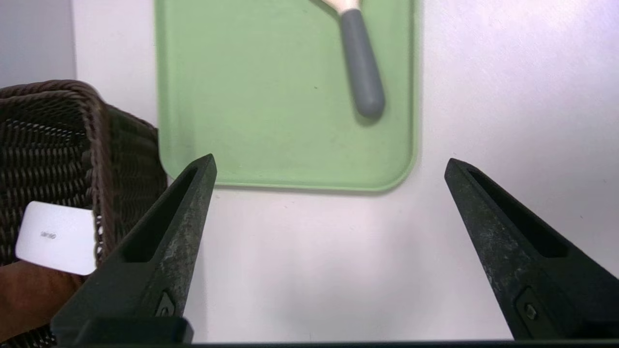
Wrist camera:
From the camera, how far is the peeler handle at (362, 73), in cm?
I'd estimate 24.1 centimetres.
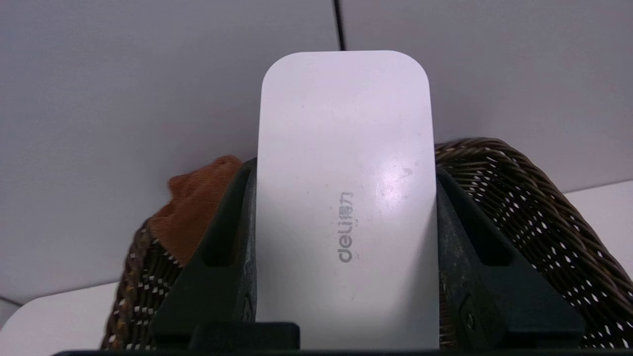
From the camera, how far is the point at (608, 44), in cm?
I'd estimate 22.0 centimetres.
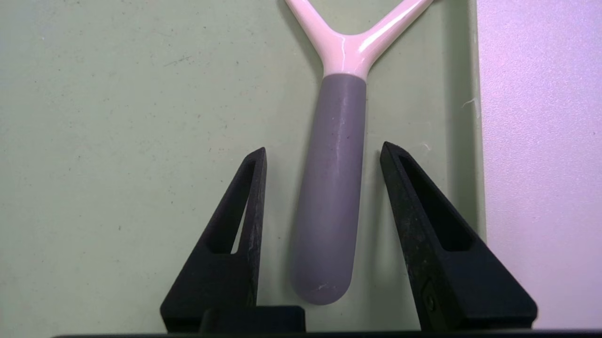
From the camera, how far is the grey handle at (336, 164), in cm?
I'd estimate 11.3 centimetres.
